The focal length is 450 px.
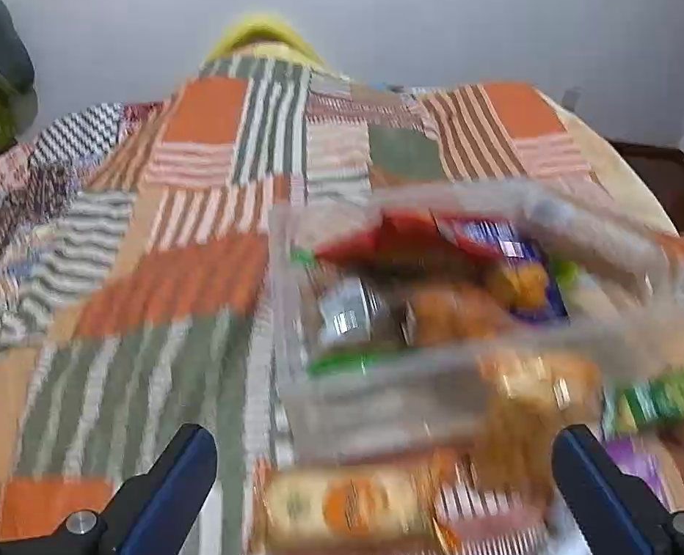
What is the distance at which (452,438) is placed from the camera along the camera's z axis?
0.230 meters

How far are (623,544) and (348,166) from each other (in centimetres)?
52.5

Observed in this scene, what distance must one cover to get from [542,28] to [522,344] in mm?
1759

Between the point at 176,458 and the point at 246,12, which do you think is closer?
the point at 176,458

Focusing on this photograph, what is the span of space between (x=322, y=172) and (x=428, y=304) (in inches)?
13.64

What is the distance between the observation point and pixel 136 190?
1.762 ft

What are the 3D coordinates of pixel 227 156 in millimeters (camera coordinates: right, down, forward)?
(-161, -169, 600)

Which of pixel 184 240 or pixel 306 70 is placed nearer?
pixel 184 240

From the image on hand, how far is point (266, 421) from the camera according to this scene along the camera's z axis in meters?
0.257

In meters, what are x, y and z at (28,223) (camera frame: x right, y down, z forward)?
(-0.582, -0.107, 0.685)

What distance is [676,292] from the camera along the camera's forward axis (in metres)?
0.207

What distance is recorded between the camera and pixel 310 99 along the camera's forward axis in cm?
70.2

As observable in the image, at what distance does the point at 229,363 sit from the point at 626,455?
0.236 metres

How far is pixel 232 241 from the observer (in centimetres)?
45.0

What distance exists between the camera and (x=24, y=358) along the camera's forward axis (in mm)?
312

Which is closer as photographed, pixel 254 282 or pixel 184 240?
pixel 254 282

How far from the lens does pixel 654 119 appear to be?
5.792ft

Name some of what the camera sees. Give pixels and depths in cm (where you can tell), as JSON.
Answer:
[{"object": "green pack", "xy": [665, 404], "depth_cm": 19.7}, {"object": "clear plastic bin", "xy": [371, 410]}, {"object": "orange-labelled pack", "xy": [345, 503], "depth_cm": 18.8}]
